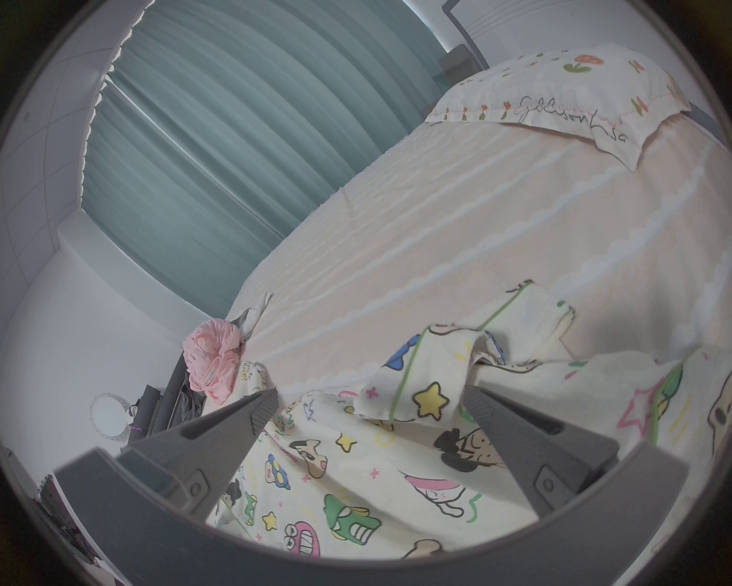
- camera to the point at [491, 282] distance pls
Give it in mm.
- Looks like 143 millimeters.
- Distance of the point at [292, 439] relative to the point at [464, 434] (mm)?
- Approximately 150 millimeters.
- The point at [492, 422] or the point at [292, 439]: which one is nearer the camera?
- The point at [492, 422] is the nearer one.
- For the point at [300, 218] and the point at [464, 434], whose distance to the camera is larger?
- The point at [300, 218] is the more distant one.
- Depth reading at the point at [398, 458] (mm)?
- The camera is 90 millimeters from the point at [398, 458].
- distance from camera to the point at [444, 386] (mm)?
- 97 millimeters or so.
